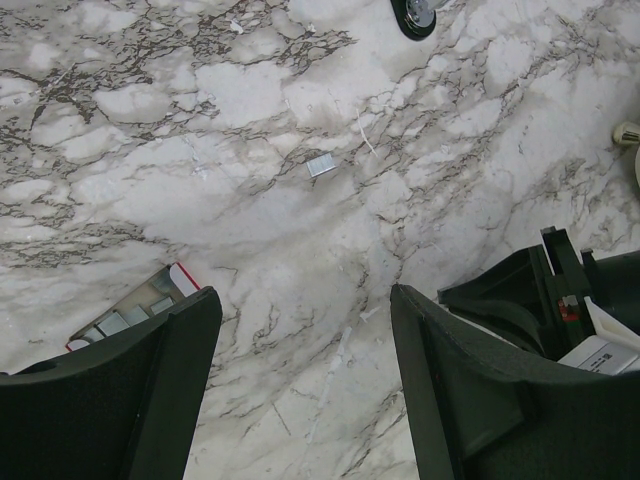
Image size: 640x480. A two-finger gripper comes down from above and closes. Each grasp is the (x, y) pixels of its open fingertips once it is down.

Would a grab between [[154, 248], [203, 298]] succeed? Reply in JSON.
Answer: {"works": true}

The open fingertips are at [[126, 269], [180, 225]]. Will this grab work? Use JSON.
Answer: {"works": false, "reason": "misses"}

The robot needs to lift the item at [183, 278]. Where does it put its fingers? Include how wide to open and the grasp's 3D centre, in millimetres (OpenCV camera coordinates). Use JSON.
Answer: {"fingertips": [[156, 291], [199, 259]], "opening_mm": 32, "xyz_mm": [-89, 18, 241]}

